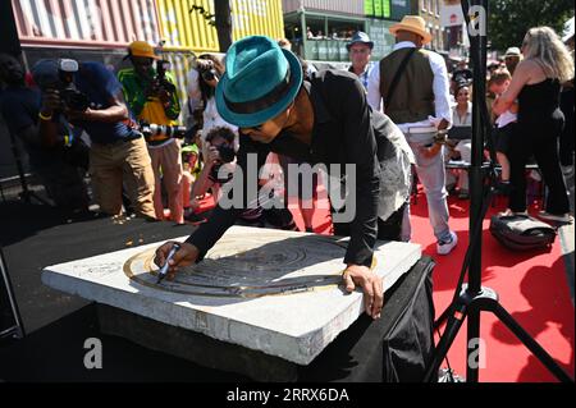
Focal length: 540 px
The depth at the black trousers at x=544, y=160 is 442 centimetres.
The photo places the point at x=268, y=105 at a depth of 196 centimetres.
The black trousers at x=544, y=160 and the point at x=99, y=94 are 346 centimetres apart.
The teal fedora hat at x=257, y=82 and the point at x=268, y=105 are 9 centimetres apart.
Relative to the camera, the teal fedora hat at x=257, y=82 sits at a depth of 194 centimetres.
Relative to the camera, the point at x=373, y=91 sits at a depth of 397 centimetres.
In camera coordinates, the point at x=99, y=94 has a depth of 369 centimetres.
